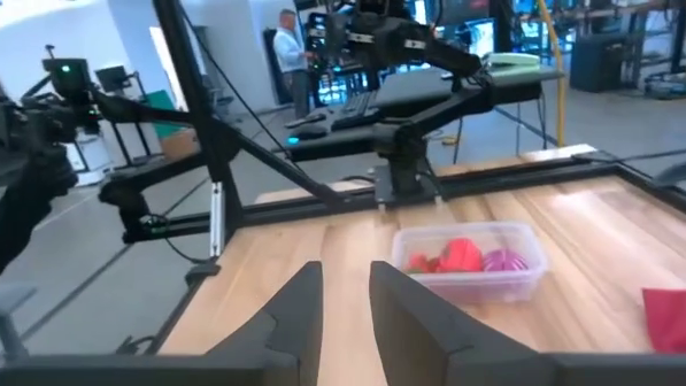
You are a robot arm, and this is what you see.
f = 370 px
gripper centering move for the red cloth at pixel <664, 300> - right 13 inches; down 6 inches
gripper advance to level with the red cloth at pixel <664, 300> - 8 inches
